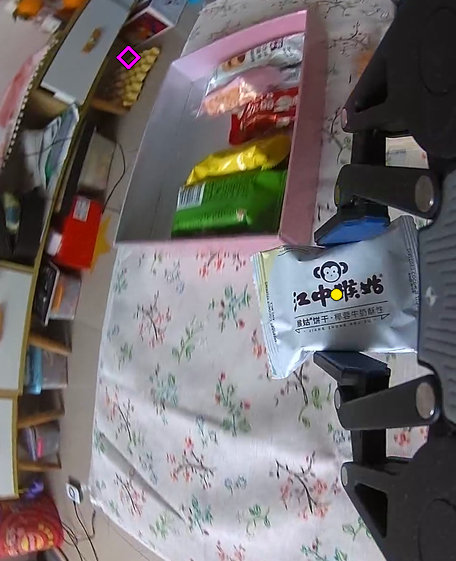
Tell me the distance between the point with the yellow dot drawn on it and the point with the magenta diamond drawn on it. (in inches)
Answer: 63.4
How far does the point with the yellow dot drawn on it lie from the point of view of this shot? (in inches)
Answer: 5.3
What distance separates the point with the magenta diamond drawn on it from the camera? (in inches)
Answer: 51.0
